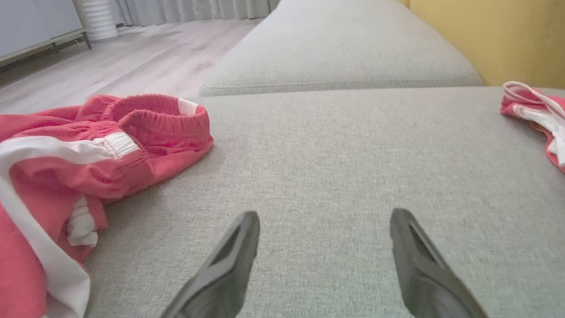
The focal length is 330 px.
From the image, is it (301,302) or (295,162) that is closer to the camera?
(301,302)

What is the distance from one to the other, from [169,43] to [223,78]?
8.153 feet

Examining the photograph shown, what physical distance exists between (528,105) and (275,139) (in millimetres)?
238

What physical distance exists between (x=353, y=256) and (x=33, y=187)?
18.2 cm

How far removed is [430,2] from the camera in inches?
43.43

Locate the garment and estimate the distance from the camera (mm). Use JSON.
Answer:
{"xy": [25, 194], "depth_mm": 181}

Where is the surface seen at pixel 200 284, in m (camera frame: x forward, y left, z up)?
(0.079, 0.020, -0.030)

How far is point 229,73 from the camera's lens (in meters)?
0.68

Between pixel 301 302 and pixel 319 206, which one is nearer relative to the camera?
pixel 301 302

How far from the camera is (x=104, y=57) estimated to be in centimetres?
264.9

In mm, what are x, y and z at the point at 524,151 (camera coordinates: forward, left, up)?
(259, -206, 7)

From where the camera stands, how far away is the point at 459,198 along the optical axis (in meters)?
0.22

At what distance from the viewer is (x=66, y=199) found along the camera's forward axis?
207mm

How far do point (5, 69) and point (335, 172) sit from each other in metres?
3.26

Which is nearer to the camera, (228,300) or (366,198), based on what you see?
(228,300)

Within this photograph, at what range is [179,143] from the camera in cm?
27.9

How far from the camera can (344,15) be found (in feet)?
3.33

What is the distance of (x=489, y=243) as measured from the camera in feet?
0.59

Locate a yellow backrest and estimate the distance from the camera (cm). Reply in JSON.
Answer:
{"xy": [559, 1], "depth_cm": 46.1}
